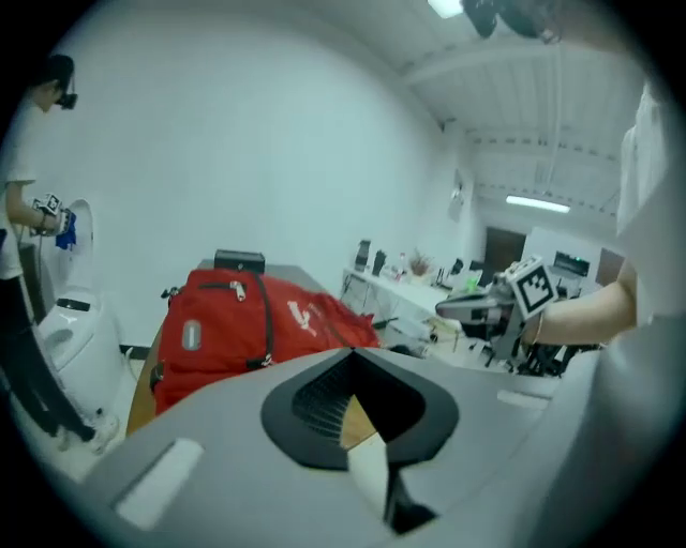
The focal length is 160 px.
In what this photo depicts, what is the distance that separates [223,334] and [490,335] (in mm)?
423

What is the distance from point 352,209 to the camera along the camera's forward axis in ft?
3.885

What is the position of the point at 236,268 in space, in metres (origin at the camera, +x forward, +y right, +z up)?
(0.677, -0.519, 0.022)

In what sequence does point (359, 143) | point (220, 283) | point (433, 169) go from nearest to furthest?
point (220, 283)
point (359, 143)
point (433, 169)

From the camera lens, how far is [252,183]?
75.0 cm

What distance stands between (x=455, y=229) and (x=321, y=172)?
1.985 m

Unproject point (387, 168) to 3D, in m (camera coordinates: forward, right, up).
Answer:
(1.245, 0.356, 0.912)

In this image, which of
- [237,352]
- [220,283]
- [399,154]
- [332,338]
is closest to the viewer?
[237,352]

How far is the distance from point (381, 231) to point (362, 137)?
2.632 feet

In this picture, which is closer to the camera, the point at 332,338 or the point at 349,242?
the point at 332,338

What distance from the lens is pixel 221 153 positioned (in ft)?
1.956

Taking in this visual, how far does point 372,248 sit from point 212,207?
1.217 m

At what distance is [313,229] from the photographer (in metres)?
1.059

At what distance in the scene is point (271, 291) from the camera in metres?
0.316

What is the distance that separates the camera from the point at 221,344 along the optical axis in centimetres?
17.2

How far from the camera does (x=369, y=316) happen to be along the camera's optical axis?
507 mm

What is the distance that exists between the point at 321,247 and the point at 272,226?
1.199 ft

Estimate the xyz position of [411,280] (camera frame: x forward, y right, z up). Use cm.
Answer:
(123.3, 51.3, -6.5)

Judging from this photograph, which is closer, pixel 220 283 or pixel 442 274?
pixel 220 283

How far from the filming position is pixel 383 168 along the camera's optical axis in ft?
4.008

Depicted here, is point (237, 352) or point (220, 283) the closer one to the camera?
point (237, 352)

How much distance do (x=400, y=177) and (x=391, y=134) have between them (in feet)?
1.320

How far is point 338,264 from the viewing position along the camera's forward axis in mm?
1271
